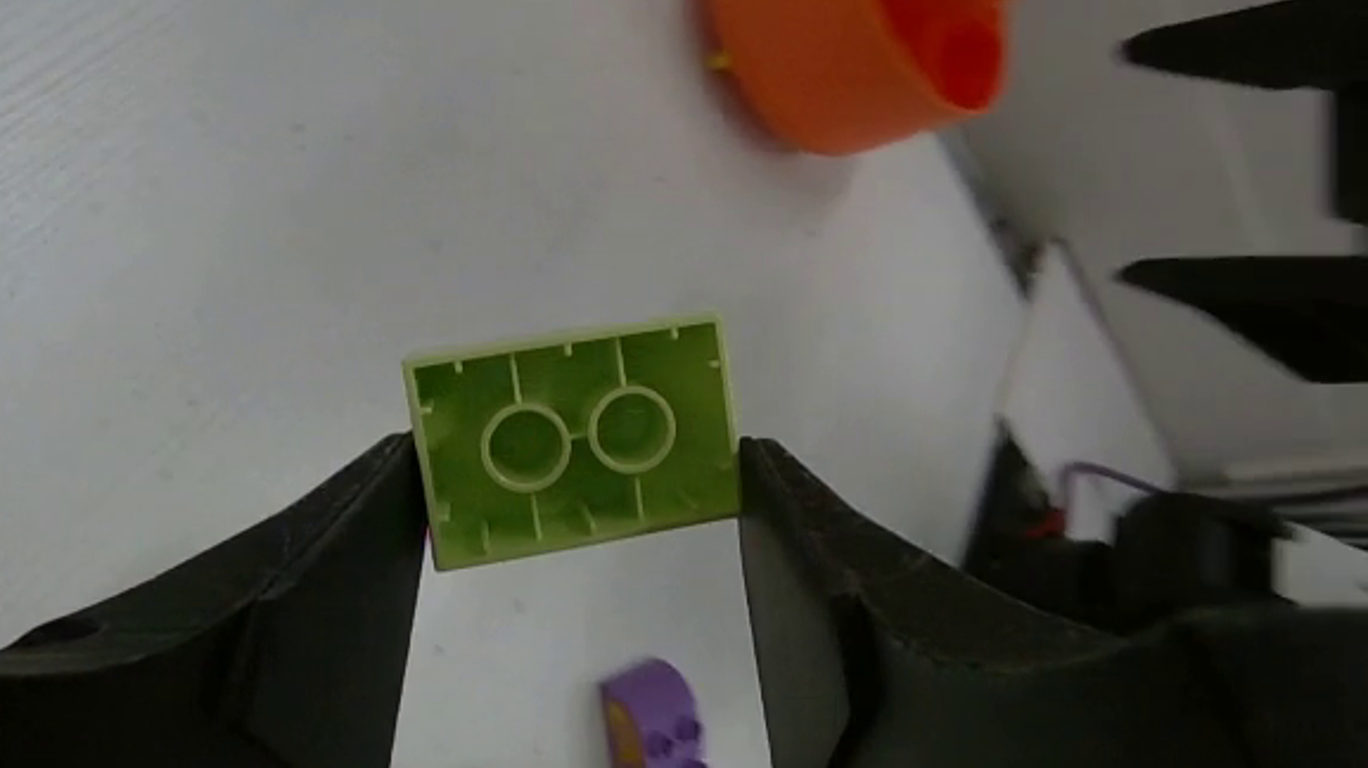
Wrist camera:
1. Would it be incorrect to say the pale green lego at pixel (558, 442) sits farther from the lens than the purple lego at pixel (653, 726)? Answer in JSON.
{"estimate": "yes"}
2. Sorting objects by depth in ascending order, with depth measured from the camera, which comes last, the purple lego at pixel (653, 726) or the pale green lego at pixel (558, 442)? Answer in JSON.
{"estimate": "the purple lego"}
